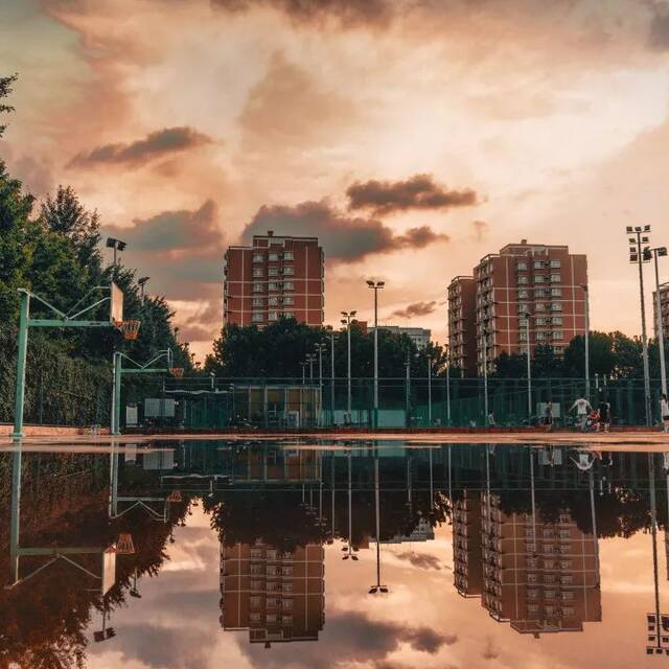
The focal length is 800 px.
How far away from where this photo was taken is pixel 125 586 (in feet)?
9.30

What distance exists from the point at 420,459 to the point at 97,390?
32.4m

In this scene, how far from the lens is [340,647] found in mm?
2102

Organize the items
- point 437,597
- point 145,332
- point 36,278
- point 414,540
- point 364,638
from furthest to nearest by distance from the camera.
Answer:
1. point 145,332
2. point 36,278
3. point 414,540
4. point 437,597
5. point 364,638

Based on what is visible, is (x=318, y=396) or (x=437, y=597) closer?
(x=437, y=597)

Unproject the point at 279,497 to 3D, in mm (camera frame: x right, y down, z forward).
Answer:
(-425, 1258, 6215)

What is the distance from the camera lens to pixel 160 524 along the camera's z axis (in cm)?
464

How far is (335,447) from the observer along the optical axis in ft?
59.8

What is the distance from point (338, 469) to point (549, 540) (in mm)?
5864

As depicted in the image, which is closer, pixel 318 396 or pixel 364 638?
pixel 364 638

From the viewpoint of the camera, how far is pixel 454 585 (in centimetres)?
291

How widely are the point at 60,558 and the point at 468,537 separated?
198cm

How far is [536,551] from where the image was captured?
354 centimetres

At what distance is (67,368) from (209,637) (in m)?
35.1

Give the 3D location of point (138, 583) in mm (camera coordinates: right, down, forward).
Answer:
(-711, 904, 2912)

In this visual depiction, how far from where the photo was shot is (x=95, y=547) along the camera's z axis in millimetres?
3664

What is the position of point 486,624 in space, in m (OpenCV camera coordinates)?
(0.44, 0.84, 2.33)

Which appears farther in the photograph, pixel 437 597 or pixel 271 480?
pixel 271 480

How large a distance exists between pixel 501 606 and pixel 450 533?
1.75 metres

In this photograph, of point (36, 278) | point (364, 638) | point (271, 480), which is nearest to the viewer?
point (364, 638)

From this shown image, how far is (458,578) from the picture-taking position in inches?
120

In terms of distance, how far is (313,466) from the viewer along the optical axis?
10.4m

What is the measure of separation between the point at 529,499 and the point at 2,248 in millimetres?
28793
